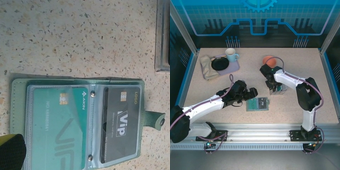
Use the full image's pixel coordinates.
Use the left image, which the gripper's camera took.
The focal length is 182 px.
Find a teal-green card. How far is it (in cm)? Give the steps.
Position in the image: (58, 129)
Edge pixels: (27, 134), (85, 136)
Span in pixels = √((85 - 27)² + (136 - 134)²) = 58 px
True span ≈ 5.7 cm
Distance from the camera = focal length × true span / span in pixels = 182 × 5.7 / 58 = 17.9 cm
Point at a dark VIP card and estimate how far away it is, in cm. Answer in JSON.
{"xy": [120, 125], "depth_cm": 21.4}
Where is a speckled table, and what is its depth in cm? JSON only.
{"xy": [53, 22], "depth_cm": 17.4}
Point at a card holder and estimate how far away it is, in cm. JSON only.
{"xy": [18, 115], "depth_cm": 15.6}
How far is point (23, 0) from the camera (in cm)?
15.8
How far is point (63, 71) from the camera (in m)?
0.183
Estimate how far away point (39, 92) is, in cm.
15.9
